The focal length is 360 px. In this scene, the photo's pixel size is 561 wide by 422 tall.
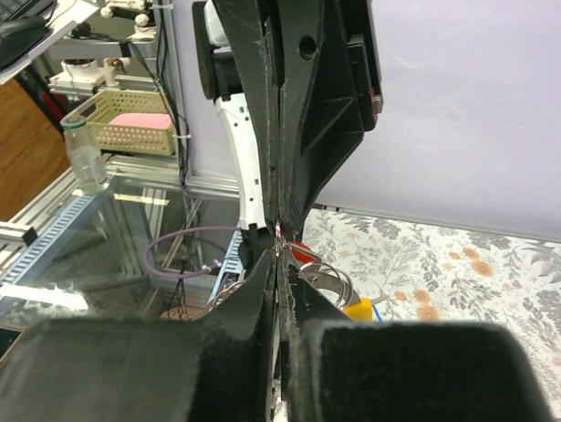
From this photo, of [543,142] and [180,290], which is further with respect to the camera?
[543,142]

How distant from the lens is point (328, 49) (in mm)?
168

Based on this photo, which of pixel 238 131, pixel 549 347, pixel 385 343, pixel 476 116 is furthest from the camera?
pixel 476 116

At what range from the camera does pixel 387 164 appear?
0.787m

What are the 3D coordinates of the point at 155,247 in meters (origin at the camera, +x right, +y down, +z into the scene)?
(-0.244, 0.072, 0.696)

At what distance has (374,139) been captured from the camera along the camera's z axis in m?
0.755

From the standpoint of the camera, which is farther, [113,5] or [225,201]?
[113,5]

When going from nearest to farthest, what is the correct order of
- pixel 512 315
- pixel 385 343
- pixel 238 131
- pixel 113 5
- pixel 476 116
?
pixel 385 343 < pixel 238 131 < pixel 512 315 < pixel 476 116 < pixel 113 5

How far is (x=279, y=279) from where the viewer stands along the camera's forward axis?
109mm

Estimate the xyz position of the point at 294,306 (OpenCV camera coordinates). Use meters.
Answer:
(0.003, 0.023, 0.086)

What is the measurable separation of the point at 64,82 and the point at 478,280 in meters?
1.357

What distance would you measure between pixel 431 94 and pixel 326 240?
349 mm

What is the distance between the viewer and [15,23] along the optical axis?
1.621 feet

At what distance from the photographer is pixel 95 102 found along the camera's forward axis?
1026mm

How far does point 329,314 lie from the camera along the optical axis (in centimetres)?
8.2

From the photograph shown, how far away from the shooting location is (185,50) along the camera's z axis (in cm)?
69.7

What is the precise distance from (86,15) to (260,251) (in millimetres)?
418

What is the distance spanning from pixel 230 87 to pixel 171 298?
359 mm

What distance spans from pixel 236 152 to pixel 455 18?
1.446 ft

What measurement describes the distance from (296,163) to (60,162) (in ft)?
8.195

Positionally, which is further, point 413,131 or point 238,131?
point 413,131

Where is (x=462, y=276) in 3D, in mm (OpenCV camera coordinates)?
(345, 124, 675)

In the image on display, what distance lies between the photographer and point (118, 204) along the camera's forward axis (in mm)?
795
